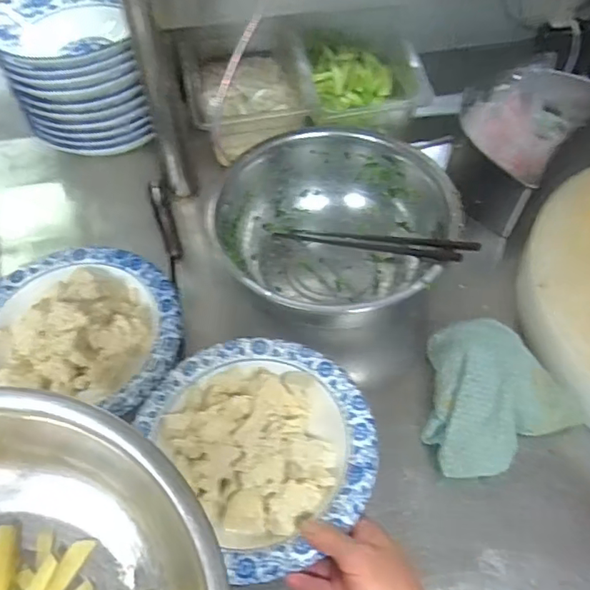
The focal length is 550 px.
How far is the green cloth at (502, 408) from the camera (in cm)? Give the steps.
Edge pixels: (430, 336), (510, 464)
Real span: about 13.8 cm
Apparent span = sqrt((510 - 430)^2 + (464 - 336)^2) = 151 px
Distance from the camera = focal length * real span / apparent span = 550 * 13.8 / 151 = 50.3 cm
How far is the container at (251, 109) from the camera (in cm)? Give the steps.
Edge pixels: (180, 36), (242, 154)
Real span: about 18.3 cm
Apparent span = sqrt((242 - 180)^2 + (154 - 36)^2) = 133 px
Distance from the camera = focal length * real span / apparent span = 550 * 18.3 / 133 = 75.7 cm
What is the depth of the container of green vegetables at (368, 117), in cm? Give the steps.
Edge pixels: (293, 81), (428, 81)
Real span: about 19.3 cm
Apparent span = 428 - 293 = 135 px
Distance from the camera = focal length * real span / apparent span = 550 * 19.3 / 135 = 78.6 cm
